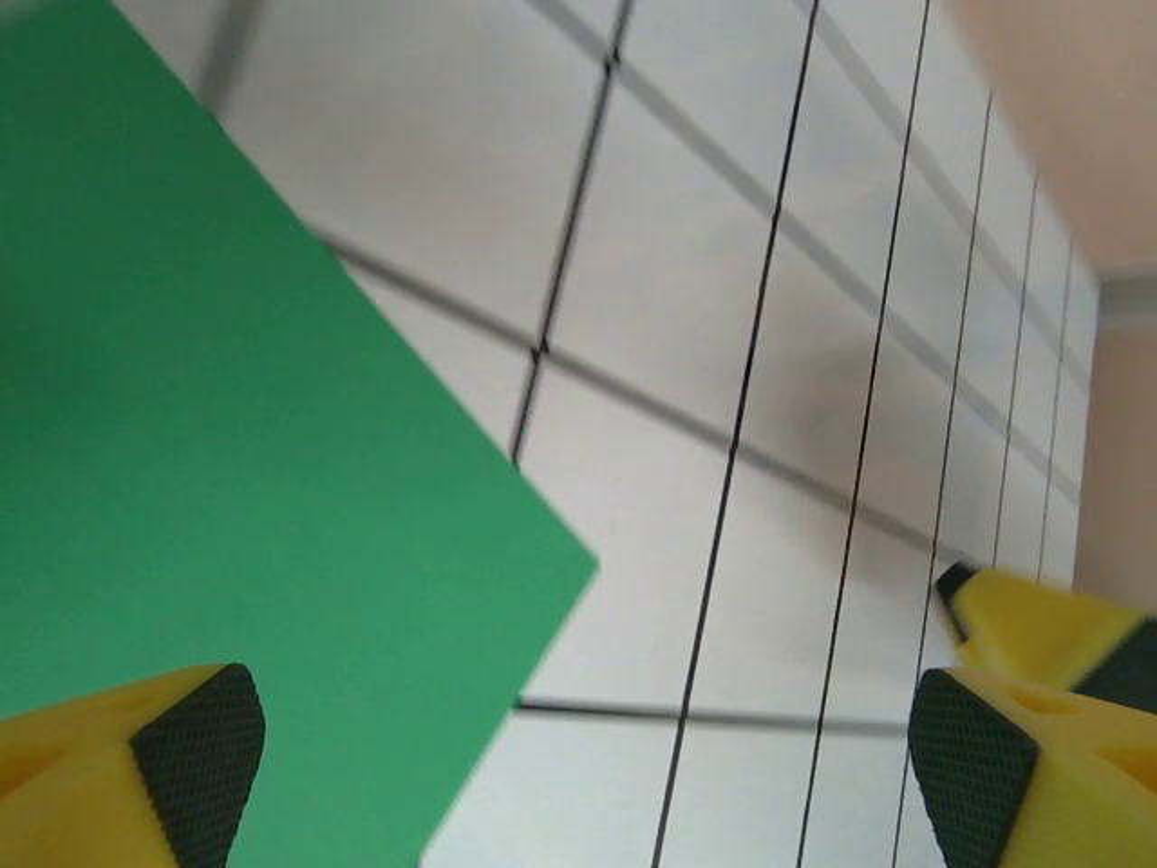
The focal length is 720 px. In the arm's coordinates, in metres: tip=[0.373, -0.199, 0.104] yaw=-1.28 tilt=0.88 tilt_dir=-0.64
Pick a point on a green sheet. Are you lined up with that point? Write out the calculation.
Green sheet: pixel (243, 480)
Going straight down, the gripper lands at: (296, 594)
Error right in the image ≈ -0.012 m
Error up in the image ≈ 0.027 m
Image right, in the arm's axes = (cos(yaw), sin(yaw)) = (cos(-1.28), sin(-1.28)) = (0.287, -0.958)
Image up, in the arm's axes = (-sin(yaw), cos(yaw)) = (0.958, 0.287)
Move = error right * image right + error up * image up = -0.012 * (0.287, -0.958) + 0.027 * (0.958, 0.287) = (0.022, 0.019) m
Target = tip + move = (0.373, -0.199) + (0.022, 0.019) = (0.395, -0.180) m
Length of the move = sqrt(0.022^2 + 0.019^2) = 0.029 m
Lined up (within 0.02 m)? 0.029 >= 0.02, so no
